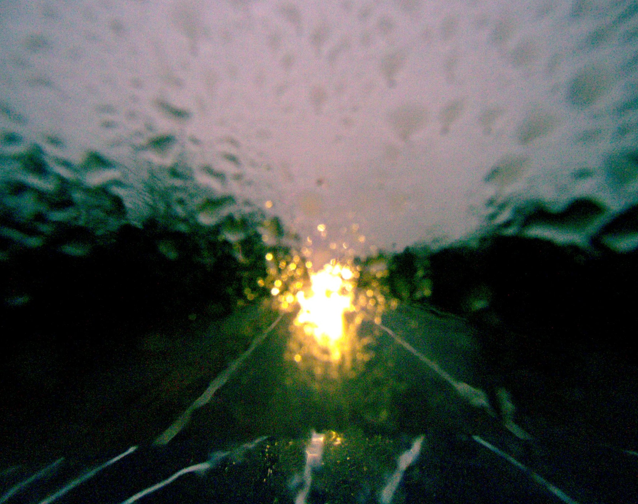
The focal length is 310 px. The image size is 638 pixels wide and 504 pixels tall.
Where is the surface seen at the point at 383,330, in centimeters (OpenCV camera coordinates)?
(192, 241, 911)

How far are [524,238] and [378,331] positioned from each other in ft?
30.5

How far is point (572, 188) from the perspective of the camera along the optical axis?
1289cm

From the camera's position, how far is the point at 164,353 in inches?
312

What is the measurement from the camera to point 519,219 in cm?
1337

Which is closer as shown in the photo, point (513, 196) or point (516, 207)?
point (516, 207)

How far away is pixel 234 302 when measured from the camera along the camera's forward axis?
2183 centimetres

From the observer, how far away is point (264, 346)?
751 cm

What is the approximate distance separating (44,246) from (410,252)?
67.7 m

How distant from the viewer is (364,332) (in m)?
8.91

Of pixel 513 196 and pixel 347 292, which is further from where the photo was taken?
pixel 347 292

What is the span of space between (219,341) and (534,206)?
43.7 feet

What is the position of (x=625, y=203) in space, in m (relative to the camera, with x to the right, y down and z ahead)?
(9.04, -1.38, 9.30)

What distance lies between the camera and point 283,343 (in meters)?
7.75

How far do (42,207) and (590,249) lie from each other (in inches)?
1685

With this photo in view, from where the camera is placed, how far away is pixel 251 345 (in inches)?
297

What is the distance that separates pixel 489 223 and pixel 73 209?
4323 centimetres

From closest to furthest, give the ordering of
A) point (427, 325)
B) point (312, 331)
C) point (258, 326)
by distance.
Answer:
point (312, 331)
point (427, 325)
point (258, 326)

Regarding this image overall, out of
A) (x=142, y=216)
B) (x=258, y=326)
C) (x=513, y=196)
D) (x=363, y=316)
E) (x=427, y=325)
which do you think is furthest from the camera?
(x=142, y=216)

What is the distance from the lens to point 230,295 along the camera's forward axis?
69.7 ft

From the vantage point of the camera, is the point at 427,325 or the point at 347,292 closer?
the point at 427,325

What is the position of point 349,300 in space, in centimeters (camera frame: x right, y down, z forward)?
(198, 334, 2027)

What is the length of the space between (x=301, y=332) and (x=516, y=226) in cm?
1129
